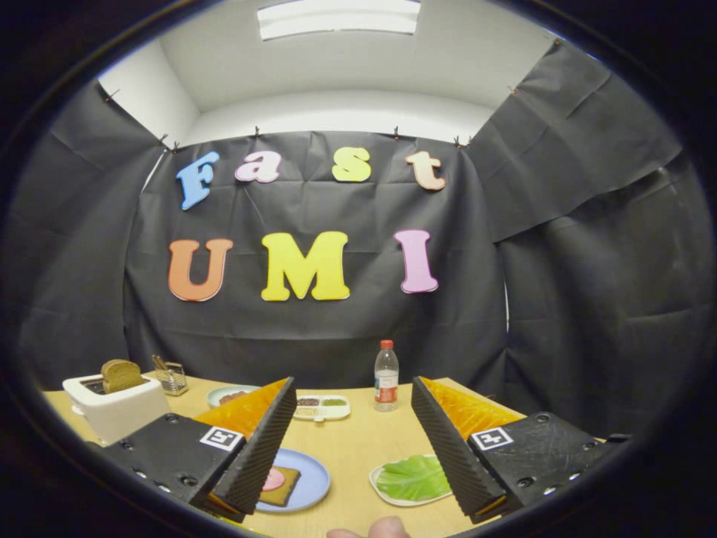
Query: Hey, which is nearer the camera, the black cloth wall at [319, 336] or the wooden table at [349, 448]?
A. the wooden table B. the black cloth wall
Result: A. the wooden table
